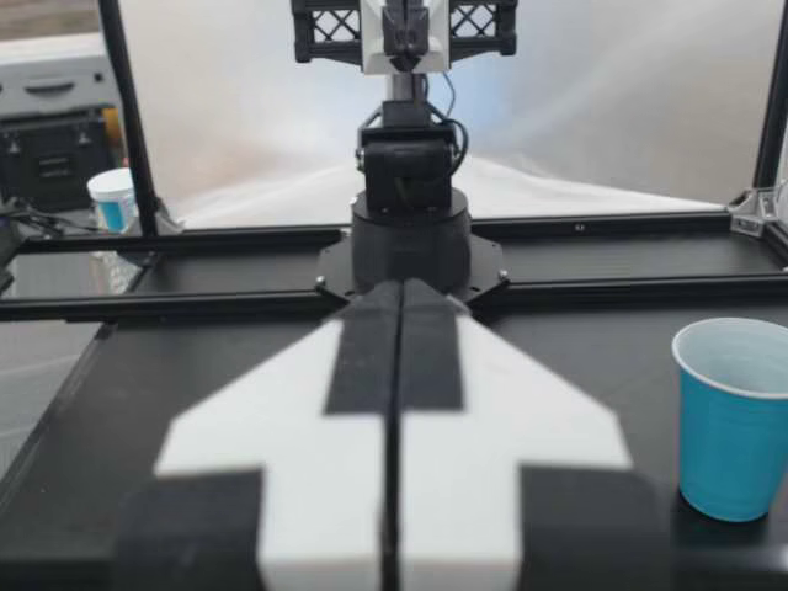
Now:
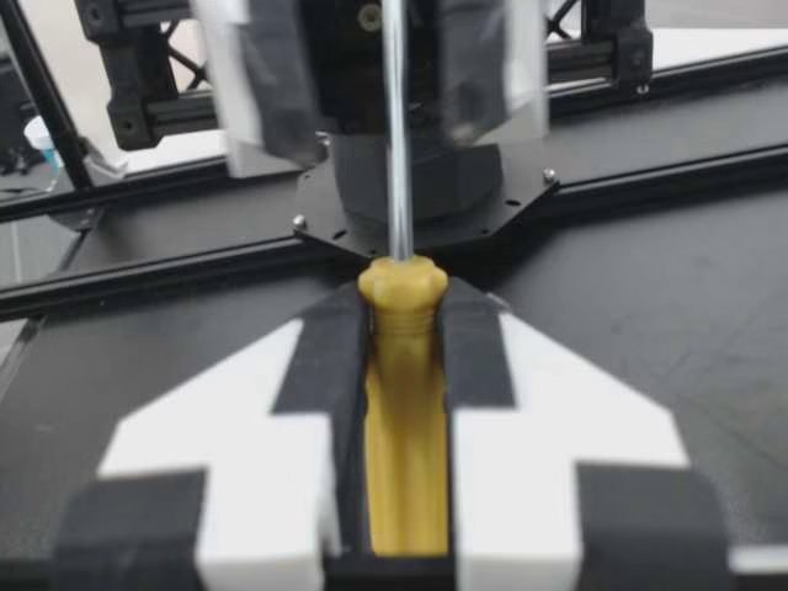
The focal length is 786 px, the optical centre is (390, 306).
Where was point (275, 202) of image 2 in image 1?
[298, 267]
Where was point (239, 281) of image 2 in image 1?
[269, 316]
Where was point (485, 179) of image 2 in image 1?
[458, 270]
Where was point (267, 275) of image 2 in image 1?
[291, 315]
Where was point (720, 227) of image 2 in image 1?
[616, 325]
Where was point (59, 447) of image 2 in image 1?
[138, 404]
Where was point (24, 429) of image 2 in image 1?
[110, 391]
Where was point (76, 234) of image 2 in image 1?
[139, 269]
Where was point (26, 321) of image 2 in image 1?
[102, 324]
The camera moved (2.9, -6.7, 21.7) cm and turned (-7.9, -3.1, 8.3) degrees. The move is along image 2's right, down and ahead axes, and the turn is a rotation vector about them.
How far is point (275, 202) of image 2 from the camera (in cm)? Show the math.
In image 1: (298, 267)
Lens distortion: small
Corrected for the turn = (298, 267) rotated by (7.9, 3.1, -8.3) degrees = (327, 169)
Parallax in x = 327 - 275 = 52 px
Pixels from centre = 327 - 390 = -63 px
Depth = (focal length * move right - pixels from centre * move ahead) / parallax = (786 * 2.9 - (-63) * 21.7) / 52 = (2279.4 - (-1367.1)) / 52 = 3646.5 / 52 = 70.1 cm
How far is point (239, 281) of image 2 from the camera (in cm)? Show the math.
In image 1: (269, 316)
Lens distortion: small
Corrected for the turn = (269, 316) rotated by (7.9, 3.1, -8.3) degrees = (306, 222)
Parallax in x = 306 - 239 = 67 px
Pixels from centre = 306 - 390 = -84 px
Depth = (focal length * move right - pixels from centre * move ahead) / parallax = (786 * 2.9 - (-84) * 21.7) / 67 = (2279.4 - (-1822.8)) / 67 = 4102.2 / 67 = 61.2 cm
